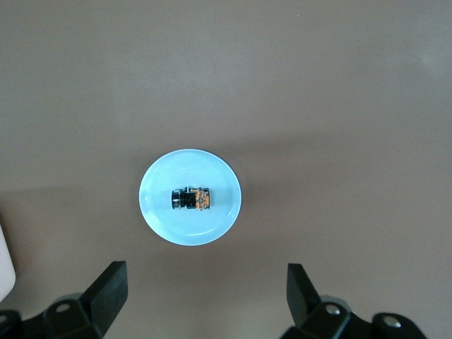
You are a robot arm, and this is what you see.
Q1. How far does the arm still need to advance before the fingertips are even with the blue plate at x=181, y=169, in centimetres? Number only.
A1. 34.2

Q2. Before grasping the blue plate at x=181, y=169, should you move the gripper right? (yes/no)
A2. No

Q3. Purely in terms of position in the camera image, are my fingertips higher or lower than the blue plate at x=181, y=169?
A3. Lower

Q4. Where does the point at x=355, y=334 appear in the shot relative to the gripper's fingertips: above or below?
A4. Below

